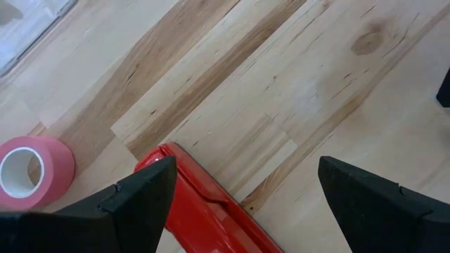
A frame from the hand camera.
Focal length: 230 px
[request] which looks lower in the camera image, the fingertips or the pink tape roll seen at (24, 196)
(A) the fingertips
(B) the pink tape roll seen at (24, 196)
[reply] B
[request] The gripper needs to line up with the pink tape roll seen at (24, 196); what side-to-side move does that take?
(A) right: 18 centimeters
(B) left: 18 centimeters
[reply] B
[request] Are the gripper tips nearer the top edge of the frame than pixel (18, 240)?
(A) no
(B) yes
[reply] B
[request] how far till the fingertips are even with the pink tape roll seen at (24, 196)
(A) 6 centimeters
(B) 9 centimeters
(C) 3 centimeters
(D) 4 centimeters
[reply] A
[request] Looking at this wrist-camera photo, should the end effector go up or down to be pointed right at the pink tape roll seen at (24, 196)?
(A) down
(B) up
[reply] A
